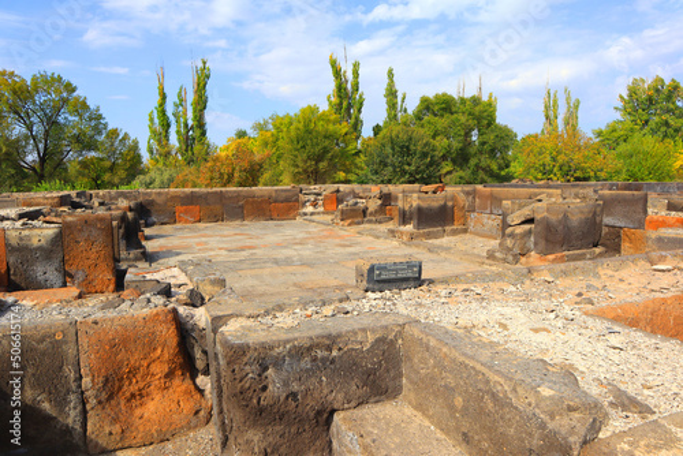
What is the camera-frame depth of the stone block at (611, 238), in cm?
627.7
